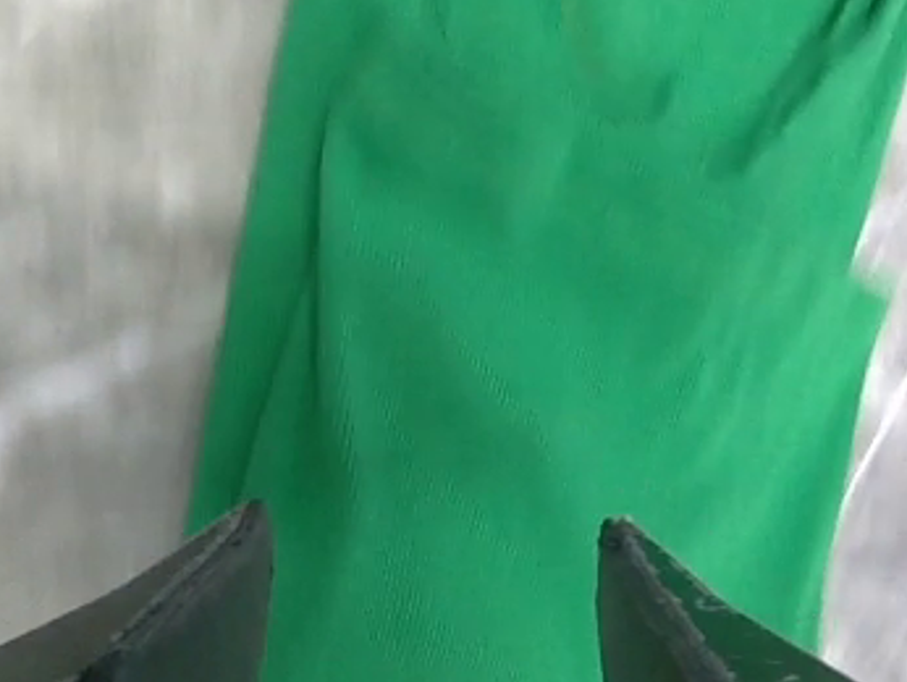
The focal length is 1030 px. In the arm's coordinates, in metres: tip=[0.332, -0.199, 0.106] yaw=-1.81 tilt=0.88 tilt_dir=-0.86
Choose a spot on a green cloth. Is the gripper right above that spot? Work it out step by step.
Green cloth: pixel (596, 53)
Going straight down, the gripper lands at: (206, 425)
Error right in the picture ~ 0.096 m
Error up in the picture ~ 0.084 m
Picture right, in the arm's axes = (cos(yaw), sin(yaw)) = (cos(-1.81), sin(-1.81)) = (-0.237, -0.972)
Picture up, in the arm's axes = (-sin(yaw), cos(yaw)) = (0.972, -0.237)
Move = error right * picture right + error up * picture up = 0.096 * (-0.237, -0.972) + 0.084 * (0.972, -0.237) = (0.059, -0.113) m
Target = tip + move = (0.332, -0.199) + (0.059, -0.113) = (0.391, -0.312) m
Distance to move = sqrt(0.059**2 + (-0.113)**2) = 0.127 m
Lined up (within 0.02 m)? 0.127 >= 0.02, so no
